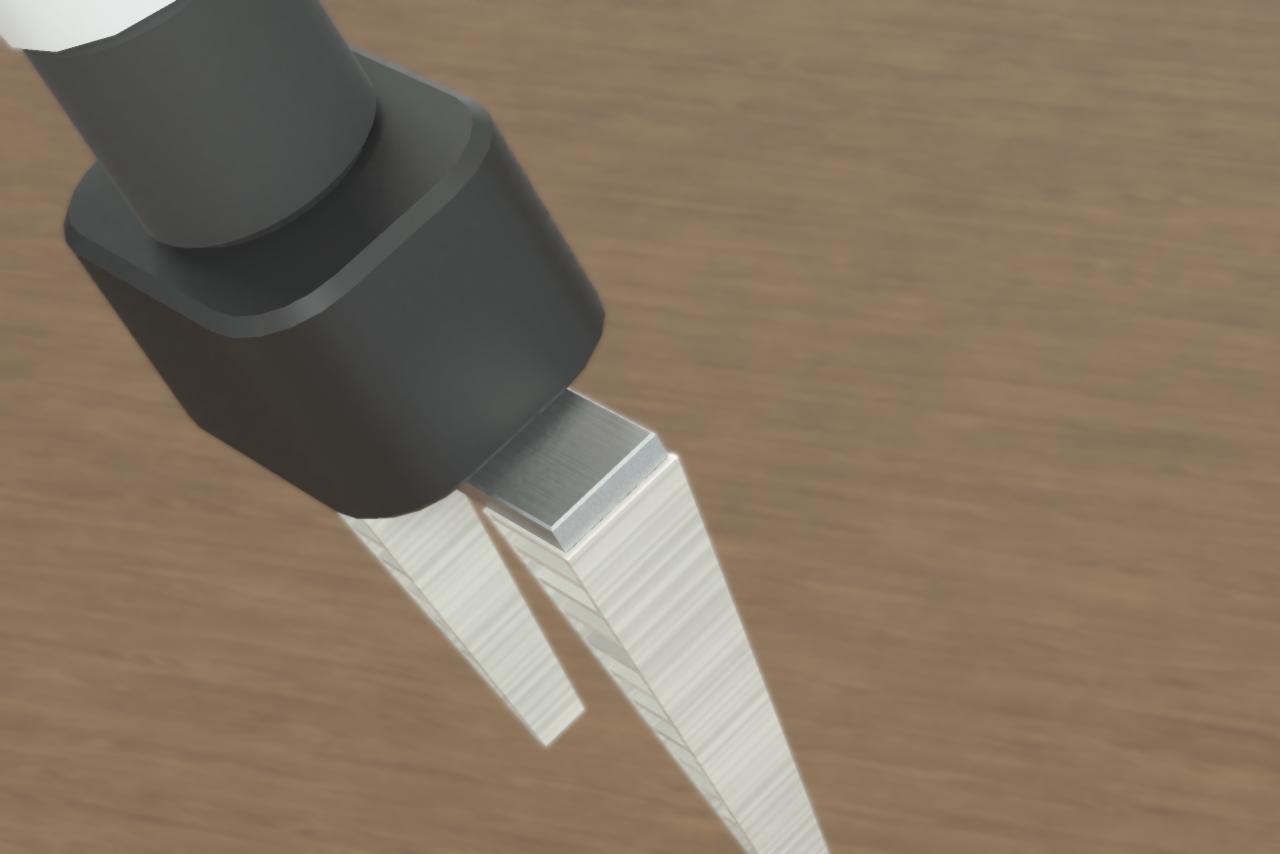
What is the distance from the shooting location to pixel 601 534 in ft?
2.153

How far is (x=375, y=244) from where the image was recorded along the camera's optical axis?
64.4 cm

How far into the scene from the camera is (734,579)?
8.817 feet

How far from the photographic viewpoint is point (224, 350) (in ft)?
2.143

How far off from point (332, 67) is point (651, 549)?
9.3 centimetres

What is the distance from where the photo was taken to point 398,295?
647 mm

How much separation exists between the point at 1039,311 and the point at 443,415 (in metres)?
2.307

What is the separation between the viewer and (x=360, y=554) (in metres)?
2.756

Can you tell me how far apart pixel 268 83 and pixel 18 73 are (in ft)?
9.323

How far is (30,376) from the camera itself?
9.850 feet

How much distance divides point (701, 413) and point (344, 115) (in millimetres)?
2214

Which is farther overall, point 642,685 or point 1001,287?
point 1001,287

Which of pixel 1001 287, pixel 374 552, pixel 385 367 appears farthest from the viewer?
pixel 1001 287

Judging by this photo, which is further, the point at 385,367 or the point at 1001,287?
the point at 1001,287

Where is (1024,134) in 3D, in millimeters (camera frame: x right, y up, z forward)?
(298, 226, 3174)

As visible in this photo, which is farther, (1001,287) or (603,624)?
(1001,287)

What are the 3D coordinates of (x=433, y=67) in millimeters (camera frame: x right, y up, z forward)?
(-170, 296, 3372)

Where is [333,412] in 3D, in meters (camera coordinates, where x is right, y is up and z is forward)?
(-0.049, 0.002, 0.653)

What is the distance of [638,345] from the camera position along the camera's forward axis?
2.957 m

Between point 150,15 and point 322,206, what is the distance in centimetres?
4.6

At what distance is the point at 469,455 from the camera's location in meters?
0.665

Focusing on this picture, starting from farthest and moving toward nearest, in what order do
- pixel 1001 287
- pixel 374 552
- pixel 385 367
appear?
pixel 1001 287
pixel 374 552
pixel 385 367

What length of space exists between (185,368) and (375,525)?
8.4 centimetres
